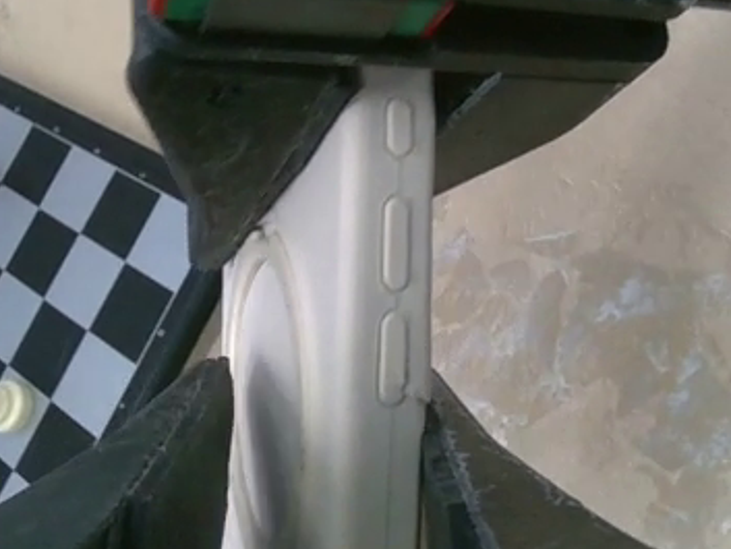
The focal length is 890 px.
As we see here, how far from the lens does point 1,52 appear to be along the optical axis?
0.52 m

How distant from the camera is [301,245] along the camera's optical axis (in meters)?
0.12

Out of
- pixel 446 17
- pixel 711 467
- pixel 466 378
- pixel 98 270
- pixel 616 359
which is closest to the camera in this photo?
pixel 446 17

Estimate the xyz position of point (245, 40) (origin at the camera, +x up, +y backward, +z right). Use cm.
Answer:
(2.3, -8.8, -1.2)

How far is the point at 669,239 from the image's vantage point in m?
0.32

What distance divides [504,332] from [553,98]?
9.19 inches

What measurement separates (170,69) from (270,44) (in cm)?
1.1

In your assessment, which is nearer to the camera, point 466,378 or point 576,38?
point 576,38

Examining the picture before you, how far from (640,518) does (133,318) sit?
0.738ft

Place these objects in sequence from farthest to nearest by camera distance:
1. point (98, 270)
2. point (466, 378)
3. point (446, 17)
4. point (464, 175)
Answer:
point (98, 270) → point (466, 378) → point (464, 175) → point (446, 17)

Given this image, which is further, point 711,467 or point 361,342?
point 711,467

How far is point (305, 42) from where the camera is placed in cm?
9.0

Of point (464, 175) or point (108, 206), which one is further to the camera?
point (108, 206)

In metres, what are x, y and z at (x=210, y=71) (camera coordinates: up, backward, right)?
(0.021, -0.092, -0.016)

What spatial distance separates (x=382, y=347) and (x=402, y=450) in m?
0.01

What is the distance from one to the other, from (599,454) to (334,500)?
22.2 centimetres

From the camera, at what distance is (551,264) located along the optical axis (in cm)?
33.3

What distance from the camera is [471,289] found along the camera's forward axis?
346 mm

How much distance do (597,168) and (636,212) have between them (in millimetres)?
23

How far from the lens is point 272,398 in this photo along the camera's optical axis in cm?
12.8

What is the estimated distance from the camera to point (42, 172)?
0.45m

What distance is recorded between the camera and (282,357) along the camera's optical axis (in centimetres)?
12.5

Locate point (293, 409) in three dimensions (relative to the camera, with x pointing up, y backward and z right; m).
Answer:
(-0.018, -0.118, -0.010)
